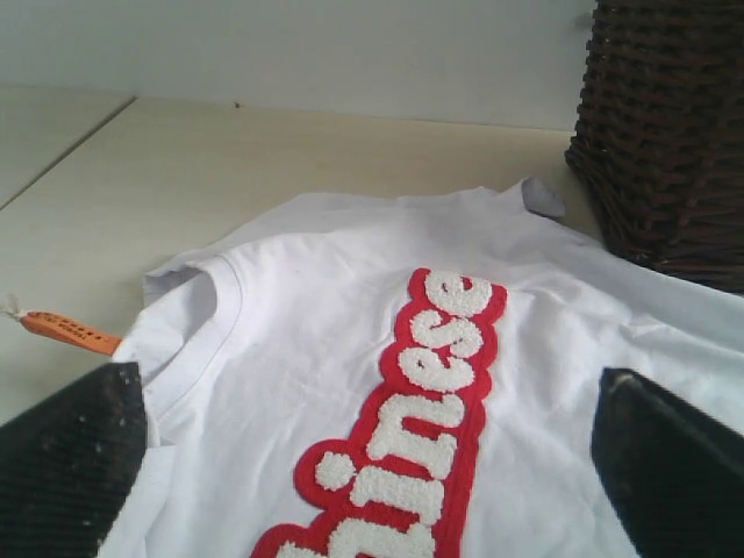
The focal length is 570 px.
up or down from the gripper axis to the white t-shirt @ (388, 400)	down
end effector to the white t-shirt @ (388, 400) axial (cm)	18
